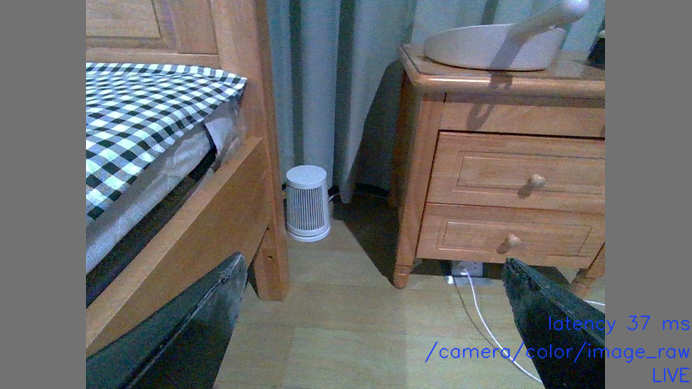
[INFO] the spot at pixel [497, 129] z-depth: 53.5 centimetres
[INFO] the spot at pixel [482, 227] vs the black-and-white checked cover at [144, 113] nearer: The black-and-white checked cover at [144, 113]
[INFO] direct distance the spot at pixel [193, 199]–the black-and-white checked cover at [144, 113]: 9.7 centimetres
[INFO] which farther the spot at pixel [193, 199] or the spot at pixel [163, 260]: The spot at pixel [193, 199]
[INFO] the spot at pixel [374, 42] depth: 83.0 centimetres
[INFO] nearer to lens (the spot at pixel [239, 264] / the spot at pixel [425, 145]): The spot at pixel [239, 264]
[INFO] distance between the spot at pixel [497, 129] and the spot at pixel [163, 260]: 51.3 centimetres
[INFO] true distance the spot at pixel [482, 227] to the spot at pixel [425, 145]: 21.8 centimetres
